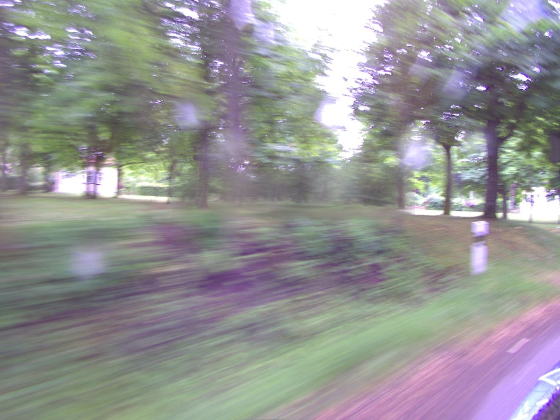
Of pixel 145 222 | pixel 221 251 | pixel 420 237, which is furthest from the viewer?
pixel 420 237

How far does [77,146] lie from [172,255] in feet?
74.9

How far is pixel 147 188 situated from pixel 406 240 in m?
50.0

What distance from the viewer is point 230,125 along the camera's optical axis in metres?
6.26

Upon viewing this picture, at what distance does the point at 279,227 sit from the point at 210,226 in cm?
169

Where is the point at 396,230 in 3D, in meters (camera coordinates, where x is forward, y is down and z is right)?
(7.62, 0.42, 2.52)

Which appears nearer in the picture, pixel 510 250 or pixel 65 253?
pixel 65 253

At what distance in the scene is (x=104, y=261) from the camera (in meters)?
4.33

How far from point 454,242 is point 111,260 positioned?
7858 millimetres

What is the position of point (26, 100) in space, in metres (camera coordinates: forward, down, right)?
(5.44, -1.68, -4.04)

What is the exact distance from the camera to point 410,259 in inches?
282

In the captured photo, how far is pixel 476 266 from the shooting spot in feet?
26.8

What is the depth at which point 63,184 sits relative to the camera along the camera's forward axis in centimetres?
4774

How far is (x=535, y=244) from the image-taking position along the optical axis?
988cm

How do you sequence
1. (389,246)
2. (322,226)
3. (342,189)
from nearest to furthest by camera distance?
(322,226) < (389,246) < (342,189)

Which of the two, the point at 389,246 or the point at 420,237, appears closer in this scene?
the point at 389,246

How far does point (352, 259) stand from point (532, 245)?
620cm

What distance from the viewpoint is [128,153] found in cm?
2659

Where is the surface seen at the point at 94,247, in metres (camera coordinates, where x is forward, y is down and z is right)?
(4.46, 0.47, -2.40)

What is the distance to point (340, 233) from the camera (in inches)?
288

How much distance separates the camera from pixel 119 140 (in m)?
21.9

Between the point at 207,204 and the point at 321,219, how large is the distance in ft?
7.79

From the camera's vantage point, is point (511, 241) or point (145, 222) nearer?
point (145, 222)
